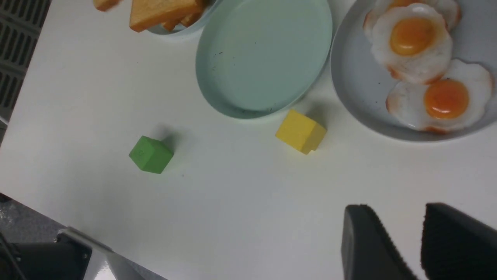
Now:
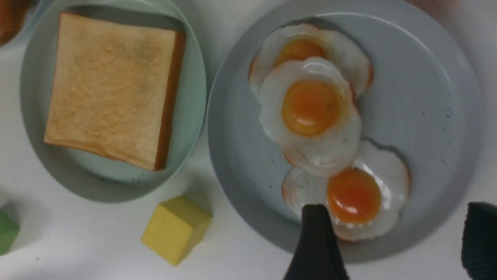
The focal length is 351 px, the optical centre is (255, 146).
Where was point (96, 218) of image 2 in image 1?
[235, 140]
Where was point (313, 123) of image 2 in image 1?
[414, 46]
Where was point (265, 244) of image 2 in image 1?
[370, 147]
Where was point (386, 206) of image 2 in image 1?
[474, 103]
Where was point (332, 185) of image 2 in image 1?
[429, 91]
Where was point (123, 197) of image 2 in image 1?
[260, 116]
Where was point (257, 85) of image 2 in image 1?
[370, 28]
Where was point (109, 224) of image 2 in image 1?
[244, 144]
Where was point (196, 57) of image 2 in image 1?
[324, 18]
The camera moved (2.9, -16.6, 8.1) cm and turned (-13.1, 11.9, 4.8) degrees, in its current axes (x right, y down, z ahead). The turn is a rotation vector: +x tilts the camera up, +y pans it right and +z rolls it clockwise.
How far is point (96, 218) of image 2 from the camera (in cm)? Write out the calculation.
In image 1: (235, 140)
Lens distortion: small
Corrected for the turn = (235, 140) rotated by (13.1, -11.9, -4.8) degrees = (154, 61)
Shift in y = 61 - 218 = -157 px
Pixels from centre = 61 - 146 = -85 px
Depth = (focal length · move down - pixels from centre · move ahead) / shift = (351 · (-16.6) - (-85) · 8.1) / (-157) = (-5826.6 - (-688.5)) / (-157) = -5138.1 / (-157) = 32.7 cm
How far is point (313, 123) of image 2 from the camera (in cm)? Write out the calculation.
In image 1: (414, 46)
Lens distortion: small
Corrected for the turn = (414, 46) rotated by (13.1, -11.9, -4.8) degrees = (331, -49)
Shift in y = -49 - 123 = -172 px
Pixels from centre = -49 - 146 = -195 px
Depth = (focal length · move down - pixels from centre · move ahead) / shift = (351 · (-16.6) - (-195) · 8.1) / (-172) = (-5826.6 - (-1579.5)) / (-172) = -4247.1 / (-172) = 24.7 cm
